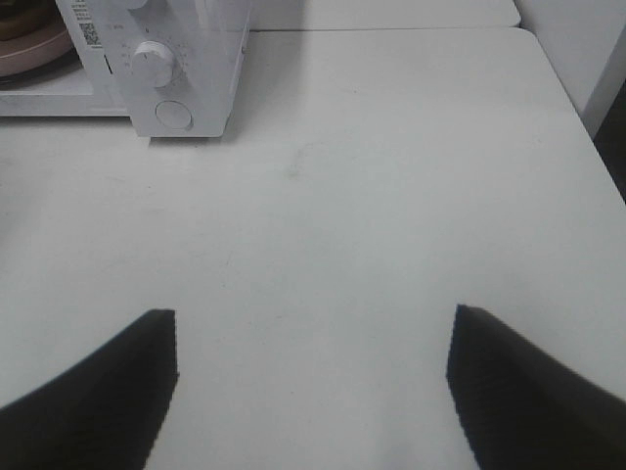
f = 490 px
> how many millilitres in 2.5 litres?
There are 2500 millilitres in 2.5 litres.
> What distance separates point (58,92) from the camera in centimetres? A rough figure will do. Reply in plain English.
Roughly 51 centimeters from the viewpoint.
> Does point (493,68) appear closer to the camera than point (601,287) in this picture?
No
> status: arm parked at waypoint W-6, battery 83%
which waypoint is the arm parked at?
The arm is parked at waypoint W-6.
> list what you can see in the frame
I can see a light grey appliance panel with a dial, a round brown dish-like item, and two dark gripper fingers.
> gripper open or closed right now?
The gripper is open, with its two dark fingers well apart.
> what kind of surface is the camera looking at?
A plain white, flat surface
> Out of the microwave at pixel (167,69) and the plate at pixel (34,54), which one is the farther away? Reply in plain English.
That would be the plate.
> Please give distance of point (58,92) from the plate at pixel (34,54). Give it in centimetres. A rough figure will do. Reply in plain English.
5 centimeters
